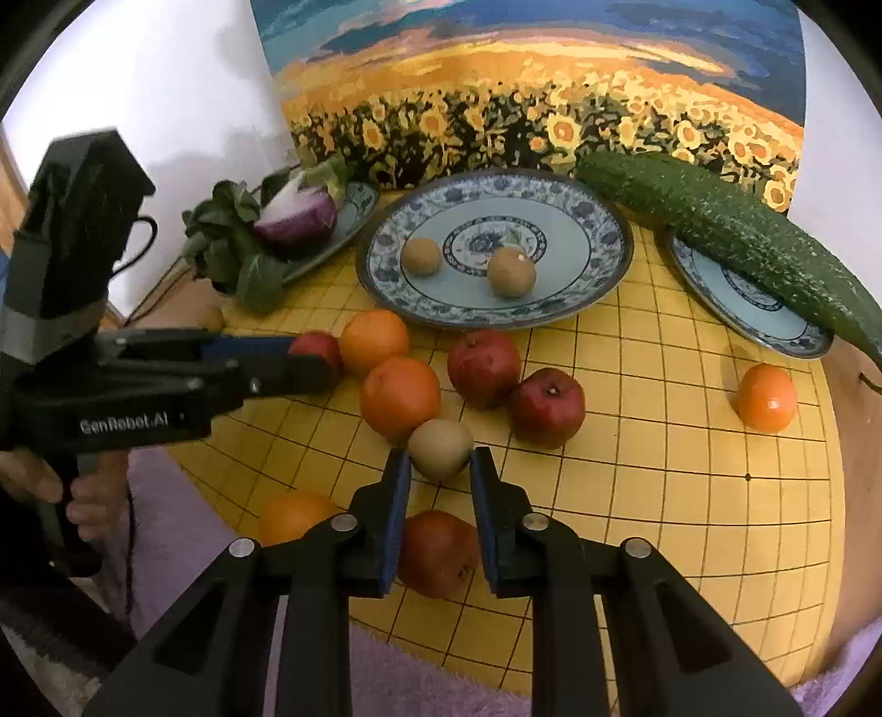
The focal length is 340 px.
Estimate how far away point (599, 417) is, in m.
0.14
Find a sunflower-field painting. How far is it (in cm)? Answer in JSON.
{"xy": [523, 94], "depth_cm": 19.1}
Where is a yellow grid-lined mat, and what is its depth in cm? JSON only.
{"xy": [689, 441], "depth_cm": 11.8}
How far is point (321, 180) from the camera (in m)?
0.26
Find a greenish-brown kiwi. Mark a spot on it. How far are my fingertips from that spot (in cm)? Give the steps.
Where the fingertips would meet: pixel (445, 462), depth ≈ 12.9 cm
Greenish-brown kiwi: pixel (441, 448), depth ≈ 11.6 cm
Ahead = object depth - fingertip depth = 11.6 - 12.9 = -1.3 cm
Right of the fingertips ≈ -0.2 cm
Down from the fingertips ≈ -0.9 cm
Distance = sqrt(ahead^2 + right^2 + down^2) = sqrt((-1.3)^2 + (-0.2)^2 + (-0.9)^2) = 1.6 cm
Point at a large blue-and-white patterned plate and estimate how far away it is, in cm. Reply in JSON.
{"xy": [601, 281], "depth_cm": 16.0}
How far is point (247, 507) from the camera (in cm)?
14.3
